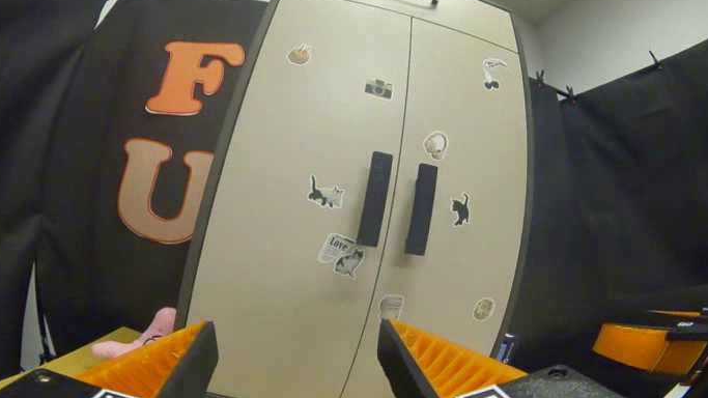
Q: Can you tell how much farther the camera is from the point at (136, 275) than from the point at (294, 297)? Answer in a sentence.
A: Seen from the camera, the point at (136, 275) lies further off than the point at (294, 297) by about 382 mm.
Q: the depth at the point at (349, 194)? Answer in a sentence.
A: Along the camera's viewing axis, the point at (349, 194) is 457 mm out.
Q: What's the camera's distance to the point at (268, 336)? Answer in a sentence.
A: The point at (268, 336) is at a depth of 420 mm.
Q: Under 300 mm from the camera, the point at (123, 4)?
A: No
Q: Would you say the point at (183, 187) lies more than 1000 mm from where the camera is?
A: No
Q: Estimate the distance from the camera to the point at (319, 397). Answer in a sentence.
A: The distance from the camera to the point at (319, 397) is 433 mm.
